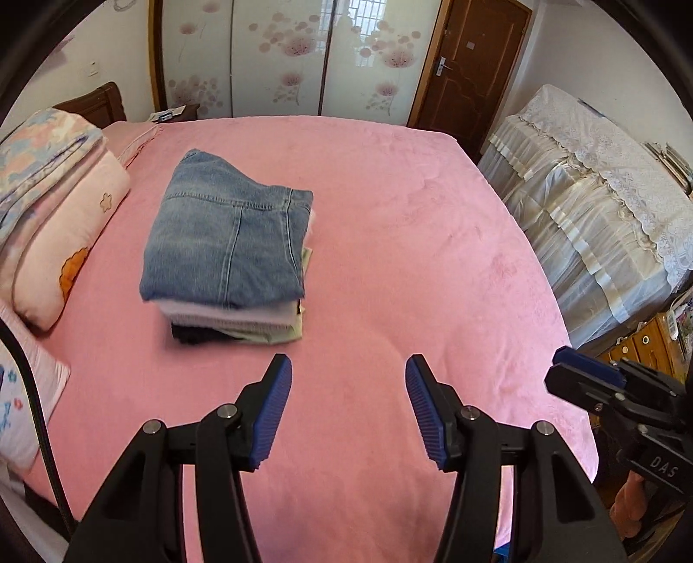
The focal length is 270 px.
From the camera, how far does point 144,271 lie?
12.19 inches

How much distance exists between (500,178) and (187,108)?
224.1cm

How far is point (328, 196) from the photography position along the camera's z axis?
2.484 feet

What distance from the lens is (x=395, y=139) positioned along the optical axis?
109.1 cm

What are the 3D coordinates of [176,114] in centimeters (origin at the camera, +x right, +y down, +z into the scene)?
(-111.8, -119.9, 121.0)

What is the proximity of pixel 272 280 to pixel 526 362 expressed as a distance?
0.586 meters

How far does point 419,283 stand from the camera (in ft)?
1.997

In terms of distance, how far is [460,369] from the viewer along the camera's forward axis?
49.7cm

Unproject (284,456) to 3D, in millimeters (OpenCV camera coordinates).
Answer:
(-98, 264, 372)

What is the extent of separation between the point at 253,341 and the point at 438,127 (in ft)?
8.962

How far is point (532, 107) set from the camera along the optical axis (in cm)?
110.8

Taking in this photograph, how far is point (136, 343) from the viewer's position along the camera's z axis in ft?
1.418

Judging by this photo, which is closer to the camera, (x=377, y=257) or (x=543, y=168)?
(x=377, y=257)

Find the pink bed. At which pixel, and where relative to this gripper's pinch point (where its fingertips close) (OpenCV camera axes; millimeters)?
[411, 225], offset (189, -230, 595)

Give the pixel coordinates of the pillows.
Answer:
(56, 243)

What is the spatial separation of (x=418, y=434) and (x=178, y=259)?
489 mm

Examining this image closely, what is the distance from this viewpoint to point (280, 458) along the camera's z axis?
0.370 metres

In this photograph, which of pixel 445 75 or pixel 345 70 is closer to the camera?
pixel 345 70

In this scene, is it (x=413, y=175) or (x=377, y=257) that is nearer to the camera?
(x=377, y=257)
